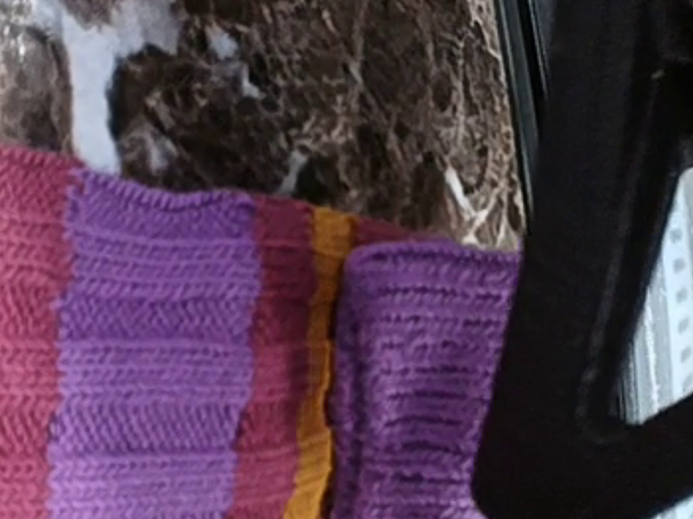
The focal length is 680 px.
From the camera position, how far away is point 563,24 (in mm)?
71

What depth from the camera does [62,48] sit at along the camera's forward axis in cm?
7.1

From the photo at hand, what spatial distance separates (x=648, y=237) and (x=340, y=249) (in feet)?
0.133

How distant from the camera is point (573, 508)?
0.242 feet

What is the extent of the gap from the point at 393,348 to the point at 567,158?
0.033 metres

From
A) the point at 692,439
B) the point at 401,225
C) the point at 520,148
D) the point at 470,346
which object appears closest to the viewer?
the point at 692,439

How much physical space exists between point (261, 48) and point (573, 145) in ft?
0.151

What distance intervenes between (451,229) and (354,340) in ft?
0.141

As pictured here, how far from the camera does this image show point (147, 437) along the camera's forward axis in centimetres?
6.7

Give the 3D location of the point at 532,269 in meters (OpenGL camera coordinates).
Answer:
(0.022, -0.001, -0.078)

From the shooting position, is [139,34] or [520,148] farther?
[520,148]

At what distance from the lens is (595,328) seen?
0.074 meters

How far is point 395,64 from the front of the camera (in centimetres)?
11.6

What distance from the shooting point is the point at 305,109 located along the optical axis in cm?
9.9

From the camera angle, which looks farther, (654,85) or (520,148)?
(520,148)

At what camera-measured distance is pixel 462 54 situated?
0.436ft

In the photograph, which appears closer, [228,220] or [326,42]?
[228,220]

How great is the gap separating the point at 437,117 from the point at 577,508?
0.076 meters

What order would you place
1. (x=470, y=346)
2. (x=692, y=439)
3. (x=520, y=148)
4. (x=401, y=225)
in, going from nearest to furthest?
(x=692, y=439) < (x=470, y=346) < (x=401, y=225) < (x=520, y=148)

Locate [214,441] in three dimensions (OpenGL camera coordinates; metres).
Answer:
(-0.015, -0.020, -0.073)

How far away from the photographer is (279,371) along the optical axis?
8.1 cm

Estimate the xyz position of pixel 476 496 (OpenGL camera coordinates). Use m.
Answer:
(0.016, -0.030, -0.081)
